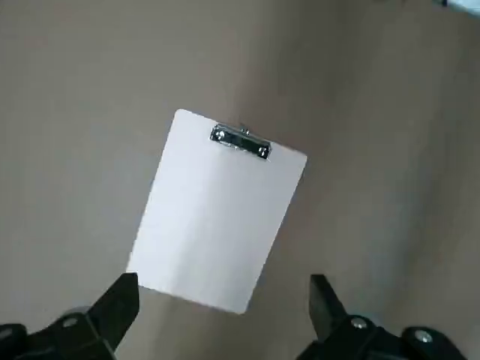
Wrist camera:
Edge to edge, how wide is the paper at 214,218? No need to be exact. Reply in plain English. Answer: The width across the paper at 214,218 works out to 22 centimetres.
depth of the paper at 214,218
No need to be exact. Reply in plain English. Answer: The camera sees the paper at 214,218 at a depth of 49 centimetres.
